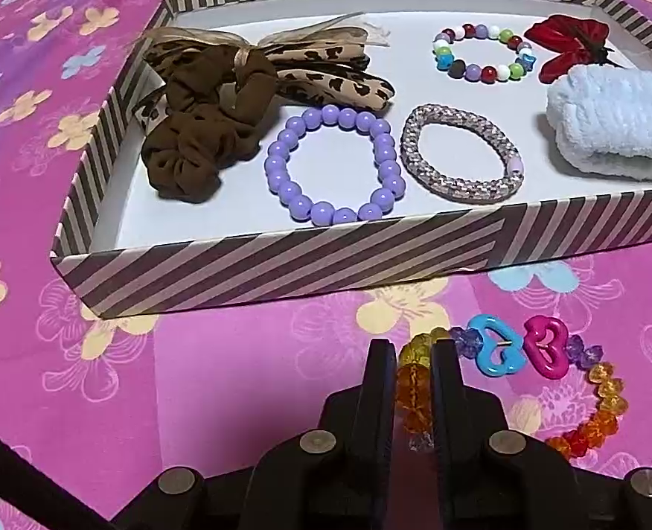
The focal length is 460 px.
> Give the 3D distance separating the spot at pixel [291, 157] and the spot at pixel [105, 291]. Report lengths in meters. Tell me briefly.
distance from the spot at pixel [291, 157] to the spot at pixel [105, 291] is roughly 0.10 m
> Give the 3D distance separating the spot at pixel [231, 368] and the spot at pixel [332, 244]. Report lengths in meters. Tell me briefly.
distance from the spot at pixel [231, 368] to the spot at pixel [332, 244] is roughly 0.05 m
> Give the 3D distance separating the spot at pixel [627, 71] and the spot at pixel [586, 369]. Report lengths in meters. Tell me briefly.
distance from the spot at pixel [627, 71] to the spot at pixel [586, 369] is roughly 0.14 m
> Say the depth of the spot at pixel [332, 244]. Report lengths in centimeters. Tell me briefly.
Along the camera's viewing axis, the spot at pixel [332, 244] is 14 cm out.
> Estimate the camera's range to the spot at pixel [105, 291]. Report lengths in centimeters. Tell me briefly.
The estimated depth of the spot at pixel [105, 291] from the camera is 15 cm.
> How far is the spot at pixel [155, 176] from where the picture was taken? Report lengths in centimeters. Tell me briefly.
The spot at pixel [155, 176] appears at a camera distance of 18 cm.
